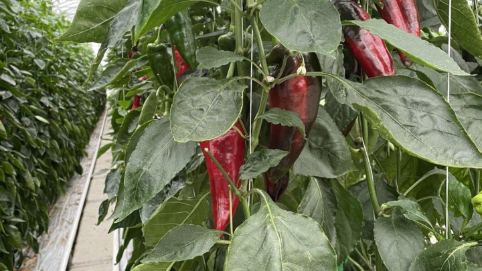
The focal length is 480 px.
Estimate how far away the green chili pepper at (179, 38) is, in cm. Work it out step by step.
Edges: (175, 14), (193, 69)
Real size ≈ 10.7 cm
Apparent size = √((193 − 175)² + (69 − 14)²) = 58 px
Depth = focal length × real size ÷ apparent size = 480 × 10.7 ÷ 58 = 88.6 cm
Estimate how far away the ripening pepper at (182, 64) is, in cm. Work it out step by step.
Edges: (174, 46), (178, 78)
Real size ≈ 7.3 cm
Apparent size = √((178 − 174)² + (78 − 46)²) = 32 px
Depth = focal length × real size ÷ apparent size = 480 × 7.3 ÷ 32 = 109.5 cm
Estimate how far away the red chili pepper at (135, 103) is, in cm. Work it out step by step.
Edges: (136, 95), (132, 109)
Real size ≈ 5.3 cm
Apparent size = √((136 − 132)² + (109 − 95)²) = 15 px
Depth = focal length × real size ÷ apparent size = 480 × 5.3 ÷ 15 = 169.6 cm
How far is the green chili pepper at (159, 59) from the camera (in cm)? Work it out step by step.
Edges: (159, 29), (172, 88)
Real size ≈ 12.8 cm
Apparent size = √((172 − 159)² + (88 − 29)²) = 60 px
Depth = focal length × real size ÷ apparent size = 480 × 12.8 ÷ 60 = 102.4 cm
